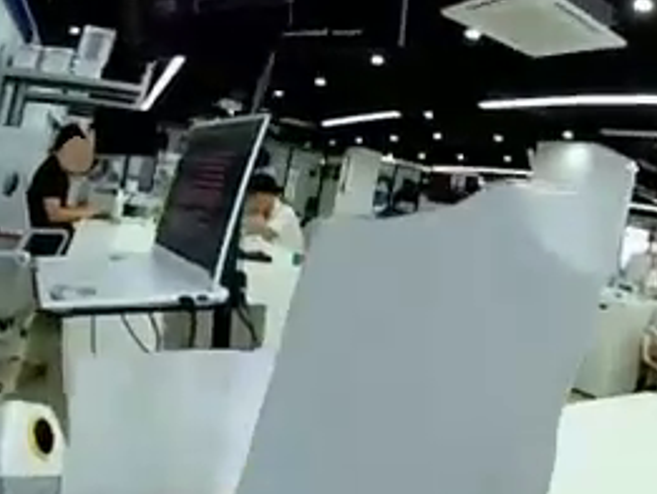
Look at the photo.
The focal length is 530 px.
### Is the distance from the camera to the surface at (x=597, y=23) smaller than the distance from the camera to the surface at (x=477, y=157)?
Yes.

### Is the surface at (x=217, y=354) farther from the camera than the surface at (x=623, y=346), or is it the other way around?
The surface at (x=623, y=346).

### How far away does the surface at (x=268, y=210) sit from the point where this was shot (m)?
3.99 meters.

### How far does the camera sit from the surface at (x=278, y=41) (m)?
0.79 meters.

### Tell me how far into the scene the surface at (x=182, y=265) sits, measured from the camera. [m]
0.81 meters.

